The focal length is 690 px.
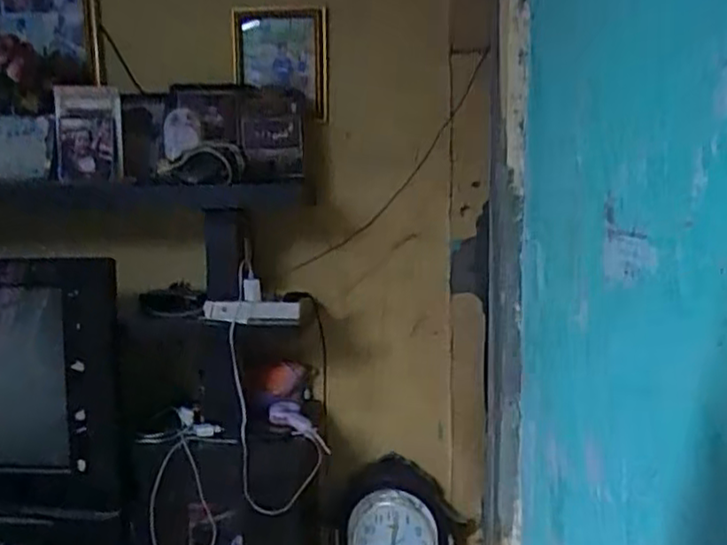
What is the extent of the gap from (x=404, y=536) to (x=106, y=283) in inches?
40.42

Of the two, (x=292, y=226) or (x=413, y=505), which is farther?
(x=413, y=505)

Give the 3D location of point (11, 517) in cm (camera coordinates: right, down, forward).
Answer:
(-75.1, 52.2, 145.1)

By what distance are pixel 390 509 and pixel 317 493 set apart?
19.9cm

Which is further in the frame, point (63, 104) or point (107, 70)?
point (107, 70)

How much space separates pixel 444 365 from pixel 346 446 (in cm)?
34.2

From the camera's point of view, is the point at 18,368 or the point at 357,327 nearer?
the point at 357,327

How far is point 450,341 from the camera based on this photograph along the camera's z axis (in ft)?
5.780

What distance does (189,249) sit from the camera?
1.565 m

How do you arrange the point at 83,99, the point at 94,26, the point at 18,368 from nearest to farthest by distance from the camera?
the point at 83,99
the point at 94,26
the point at 18,368

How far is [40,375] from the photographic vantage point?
2108 millimetres

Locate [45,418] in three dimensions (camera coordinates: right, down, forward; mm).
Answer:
(-1012, 467, 2171)

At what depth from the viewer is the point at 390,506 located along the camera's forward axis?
1837 mm

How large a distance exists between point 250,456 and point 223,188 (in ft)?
1.975

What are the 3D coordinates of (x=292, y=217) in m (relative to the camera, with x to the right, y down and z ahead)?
(-0.147, -0.115, 1.435)

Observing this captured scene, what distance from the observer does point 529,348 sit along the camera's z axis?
0.713 m

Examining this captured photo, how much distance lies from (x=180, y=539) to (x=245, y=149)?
33.91 inches

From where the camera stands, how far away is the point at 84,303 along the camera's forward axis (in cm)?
140.8

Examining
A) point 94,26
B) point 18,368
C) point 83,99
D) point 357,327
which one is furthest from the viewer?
point 18,368

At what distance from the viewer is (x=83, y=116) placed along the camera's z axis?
139.8 centimetres

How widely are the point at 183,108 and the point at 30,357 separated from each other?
1.150 metres

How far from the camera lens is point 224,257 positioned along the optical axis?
4.969 feet

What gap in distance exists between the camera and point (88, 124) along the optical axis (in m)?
1.402
